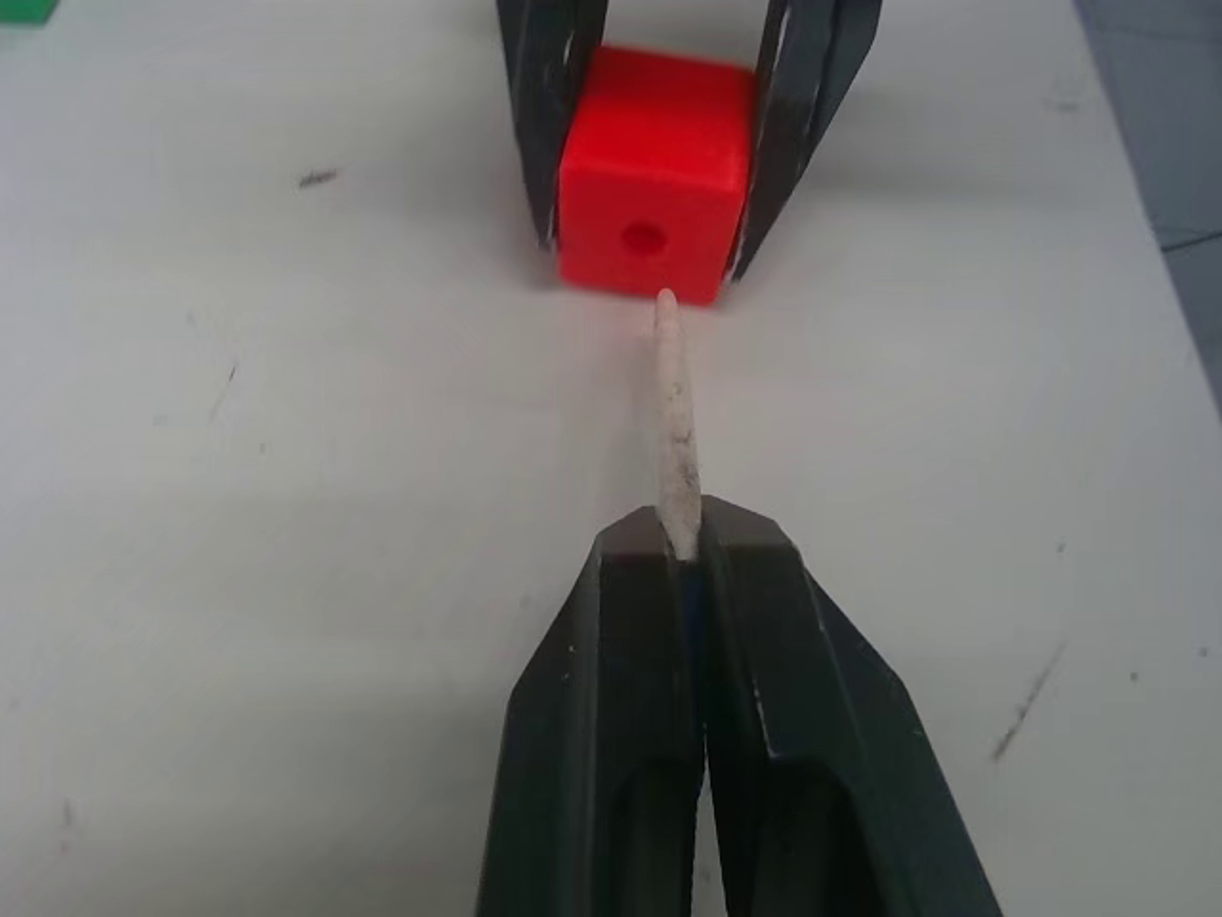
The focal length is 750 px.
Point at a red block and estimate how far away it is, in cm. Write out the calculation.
Pixel: (655, 163)
Edge pixels: (635, 292), (673, 58)
Size in the image = sqrt((673 - 635)^2 + (292 - 58)^2) = 237 px
True size ≈ 4.1 cm
Distance from the camera = focal length * true size / size in the image = 750 * 4.1 / 237 = 13.0 cm
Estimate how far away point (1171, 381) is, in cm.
14.1
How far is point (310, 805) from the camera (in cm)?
10.2
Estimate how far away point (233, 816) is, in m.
0.102
